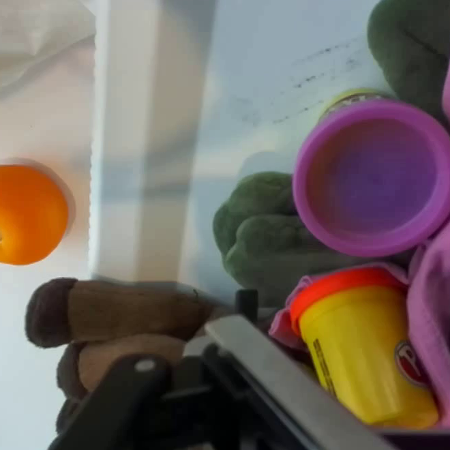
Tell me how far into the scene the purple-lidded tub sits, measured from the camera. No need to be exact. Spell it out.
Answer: Sixteen centimetres.
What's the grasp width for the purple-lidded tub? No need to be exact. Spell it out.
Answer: Five centimetres.
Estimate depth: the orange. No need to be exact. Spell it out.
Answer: Thirty-six centimetres.
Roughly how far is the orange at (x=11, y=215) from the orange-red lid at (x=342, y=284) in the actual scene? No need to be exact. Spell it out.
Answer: Twenty-eight centimetres.
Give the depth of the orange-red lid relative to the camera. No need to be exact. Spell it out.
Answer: Eighteen centimetres.
